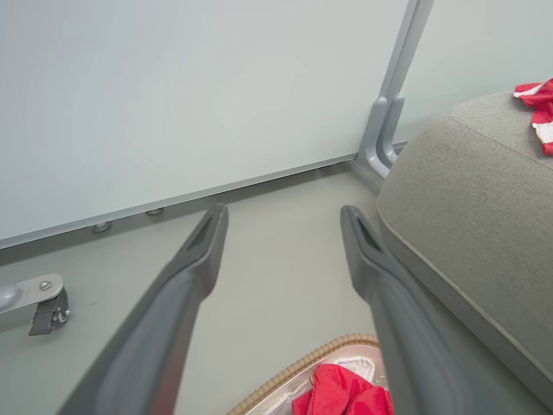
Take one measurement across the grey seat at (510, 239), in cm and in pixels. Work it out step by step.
Real span ~ 41.8 cm
Endpoints: (510, 96), (510, 369)
Apparent span = 369 - 96 = 273 px
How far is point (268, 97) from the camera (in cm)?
53.2
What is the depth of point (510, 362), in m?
0.407
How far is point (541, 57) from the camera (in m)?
0.934
